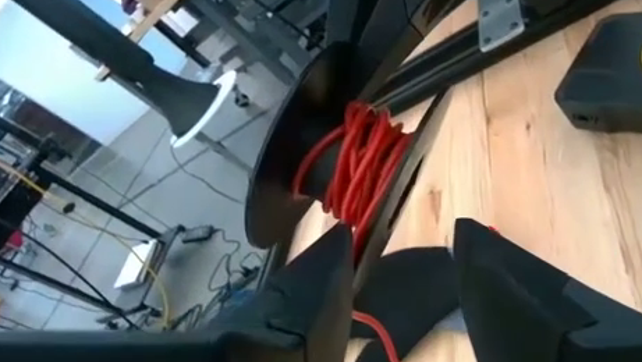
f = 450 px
Q: Can you tell me whether the spot at pixel (261,84) or the spot at pixel (233,300) is closer to the camera? Use a full sentence.
A: In the depth comparison of the spot at pixel (261,84) and the spot at pixel (233,300), the closer one is the spot at pixel (233,300).
Q: Estimate the distance that separates the spot at pixel (261,84) and the spot at pixel (243,107). Answer in feet. Reply in plain English.
A: Straight-line distance, the spot at pixel (261,84) to the spot at pixel (243,107): 0.9 ft.
Q: Which is the far one, the spot at pixel (243,107) or the spot at pixel (9,49)? Use a full sentence.
A: From the camera's viewpoint, the farther of the spot at pixel (243,107) and the spot at pixel (9,49) is the spot at pixel (9,49).
